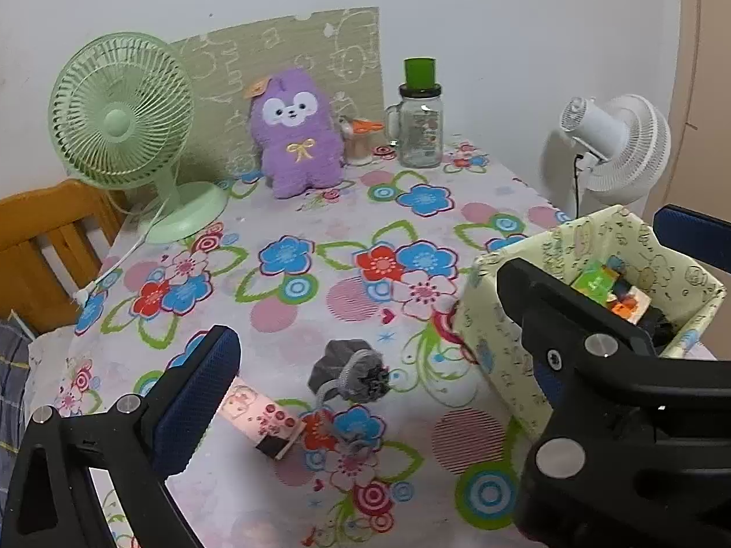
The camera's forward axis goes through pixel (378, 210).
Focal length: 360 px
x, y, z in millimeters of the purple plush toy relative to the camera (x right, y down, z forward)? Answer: (-138, -138, 531)
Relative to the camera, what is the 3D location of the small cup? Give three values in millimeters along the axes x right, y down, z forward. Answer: (-43, -154, 606)
